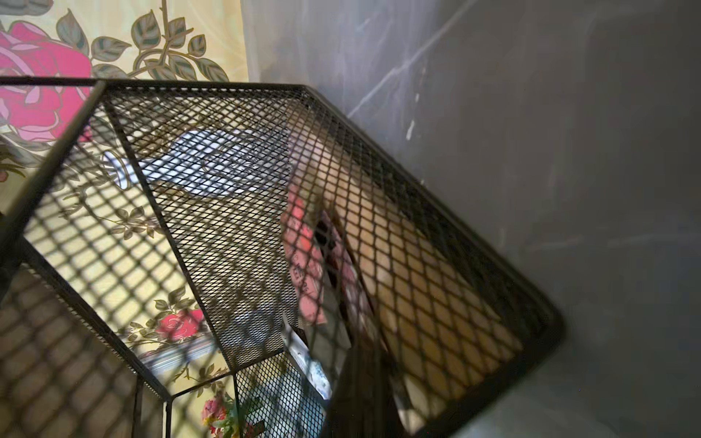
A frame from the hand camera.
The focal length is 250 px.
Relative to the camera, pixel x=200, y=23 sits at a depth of 31.4 centimeters.
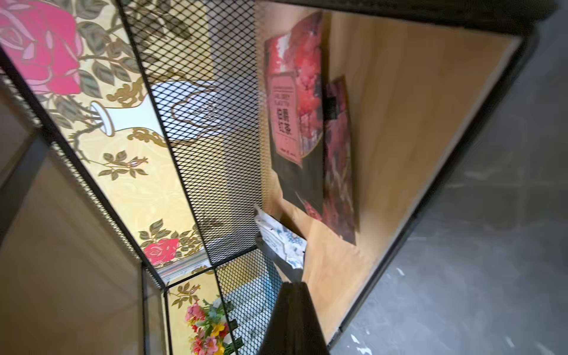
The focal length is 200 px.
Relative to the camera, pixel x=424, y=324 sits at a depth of 10.9 centimeters.
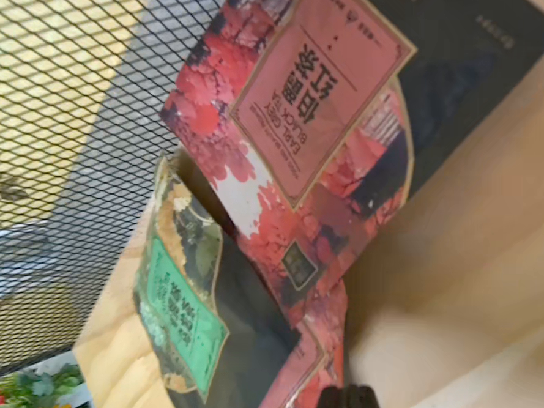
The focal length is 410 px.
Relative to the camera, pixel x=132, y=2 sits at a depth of 48.1 centimeters.
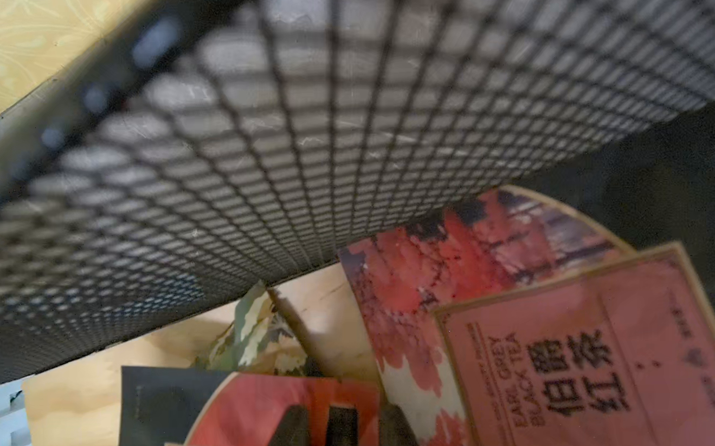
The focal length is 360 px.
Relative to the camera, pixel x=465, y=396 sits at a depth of 9.2 centimeters.
